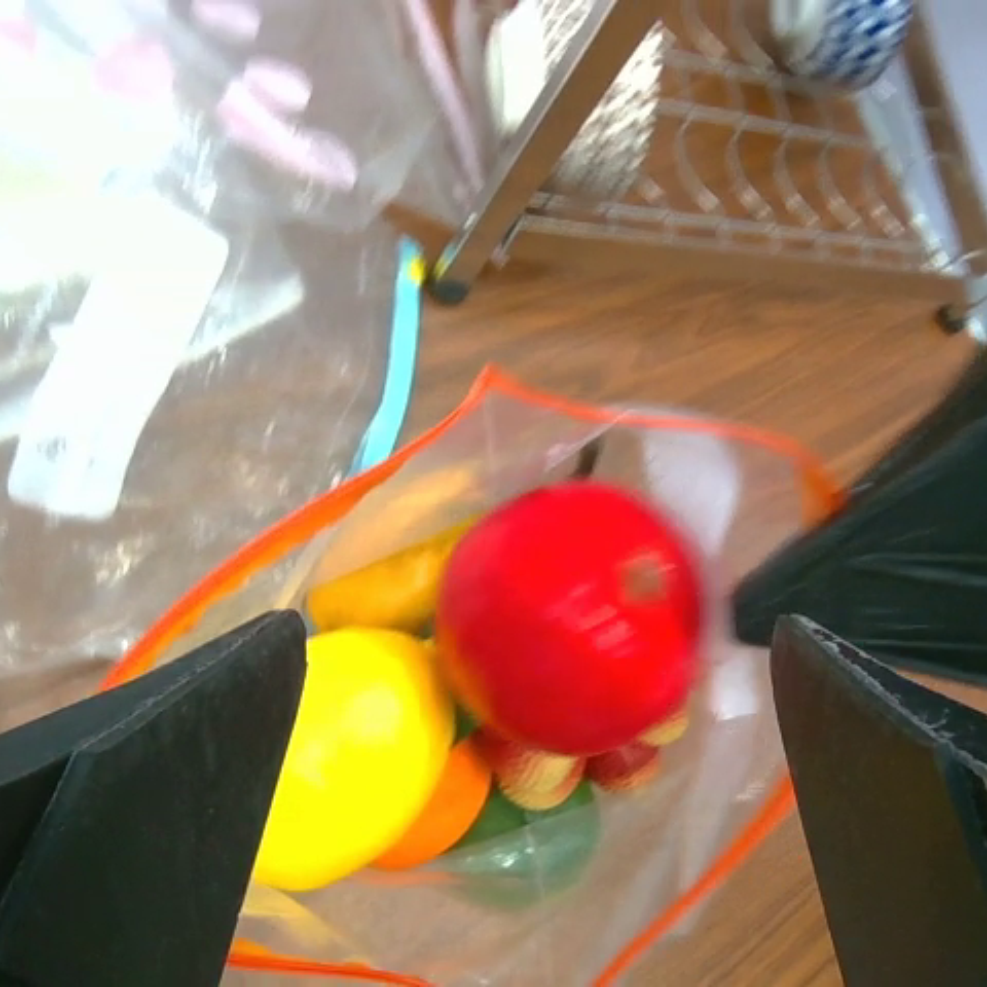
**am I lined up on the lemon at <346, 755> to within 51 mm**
No.

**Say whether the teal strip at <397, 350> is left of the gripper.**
Yes.

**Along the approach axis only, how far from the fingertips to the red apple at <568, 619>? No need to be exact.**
Roughly 3 cm.

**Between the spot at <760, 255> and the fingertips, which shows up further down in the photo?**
The fingertips.

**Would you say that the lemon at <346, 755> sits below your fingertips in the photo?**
Yes.

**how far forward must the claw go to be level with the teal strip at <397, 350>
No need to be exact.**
About 24 cm.

